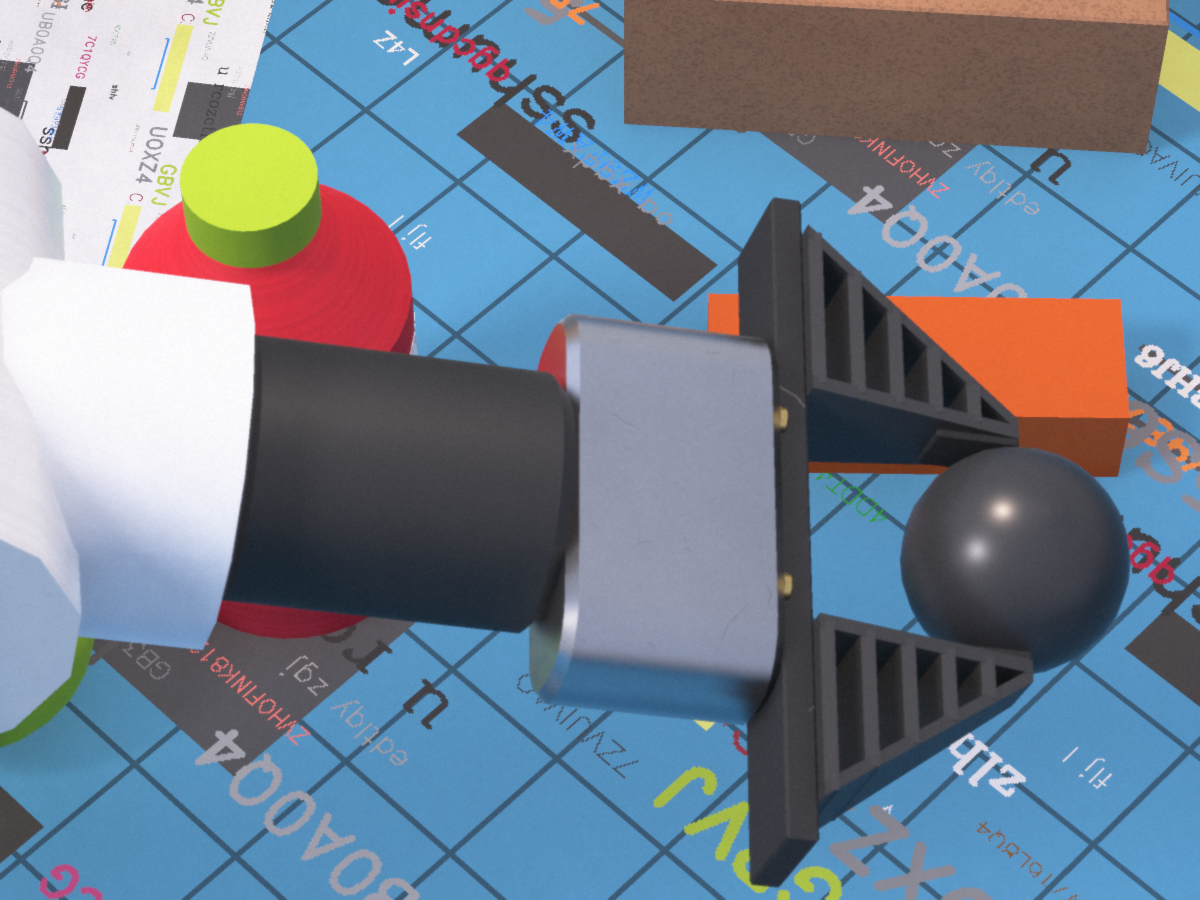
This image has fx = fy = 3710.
Camera distance of the ball seen at (x=1016, y=555)? Tell me briefly. Answer: In this image, the depth of the ball seen at (x=1016, y=555) is roughly 0.672 m.
Camera distance of point (x=266, y=280)? Tell me briefly. Answer: In this image, the depth of point (x=266, y=280) is roughly 0.811 m.
Camera distance of point (x=179, y=633)? Tell me briefly. Answer: In this image, the depth of point (x=179, y=633) is roughly 0.646 m.
Camera distance of point (x=27, y=213)? Tell me briefly. Answer: In this image, the depth of point (x=27, y=213) is roughly 0.646 m.
Camera distance of point (x=977, y=24)? Tell me briefly. Answer: In this image, the depth of point (x=977, y=24) is roughly 0.944 m.
Camera distance of point (x=846, y=553)? Tell me briefly. Answer: In this image, the depth of point (x=846, y=553) is roughly 0.911 m.
am i right that point (x=949, y=539) is further from camera than point (x=330, y=175) Answer: no
